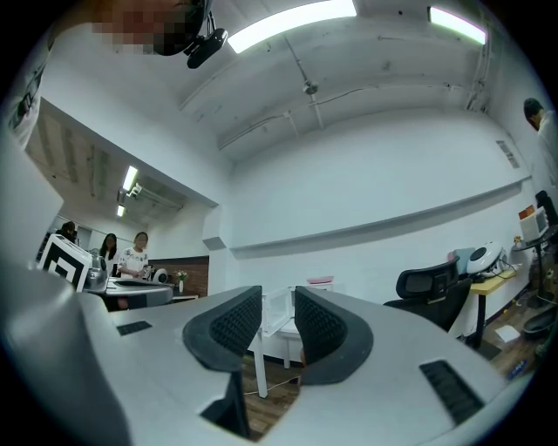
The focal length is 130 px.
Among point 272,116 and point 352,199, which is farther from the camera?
point 272,116

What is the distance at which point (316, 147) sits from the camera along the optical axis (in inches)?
66.27

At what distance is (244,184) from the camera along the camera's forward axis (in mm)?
2094

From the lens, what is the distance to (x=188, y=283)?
7.504ft

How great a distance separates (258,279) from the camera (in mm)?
1622

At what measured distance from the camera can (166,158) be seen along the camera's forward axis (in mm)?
1269

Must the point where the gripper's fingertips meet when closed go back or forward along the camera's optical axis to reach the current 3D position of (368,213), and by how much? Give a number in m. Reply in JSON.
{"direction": "forward", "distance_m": 1.027}

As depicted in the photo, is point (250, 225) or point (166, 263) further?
point (166, 263)

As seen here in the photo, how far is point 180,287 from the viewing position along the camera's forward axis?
2221 millimetres

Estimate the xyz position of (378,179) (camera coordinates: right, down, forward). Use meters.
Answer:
(1.088, -0.451, 1.176)

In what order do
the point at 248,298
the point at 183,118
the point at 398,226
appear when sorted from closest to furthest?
the point at 248,298 < the point at 398,226 < the point at 183,118

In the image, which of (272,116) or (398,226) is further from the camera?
(272,116)

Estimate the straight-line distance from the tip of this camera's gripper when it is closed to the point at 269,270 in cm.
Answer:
159.3

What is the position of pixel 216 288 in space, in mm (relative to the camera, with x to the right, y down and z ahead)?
(-862, 963, 1643)

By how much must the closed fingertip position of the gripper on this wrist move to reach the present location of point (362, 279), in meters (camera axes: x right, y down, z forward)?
(0.847, 0.528, 1.006)

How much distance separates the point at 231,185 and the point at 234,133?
91.9 cm

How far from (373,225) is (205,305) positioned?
4.893 feet

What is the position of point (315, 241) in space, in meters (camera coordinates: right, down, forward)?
(0.427, 0.239, 1.455)

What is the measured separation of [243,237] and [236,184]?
1.009 meters

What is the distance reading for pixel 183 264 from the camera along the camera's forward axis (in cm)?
254.2

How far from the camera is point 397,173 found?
3.576ft

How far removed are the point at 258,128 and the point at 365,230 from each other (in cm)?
208.3

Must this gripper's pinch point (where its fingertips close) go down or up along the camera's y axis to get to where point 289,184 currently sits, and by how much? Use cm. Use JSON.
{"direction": "up", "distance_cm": 53.4}

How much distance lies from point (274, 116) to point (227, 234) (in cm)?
191.0

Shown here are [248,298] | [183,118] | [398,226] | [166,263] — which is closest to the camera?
[248,298]

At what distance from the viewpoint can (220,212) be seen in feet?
6.137

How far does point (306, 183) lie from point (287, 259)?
3.130ft
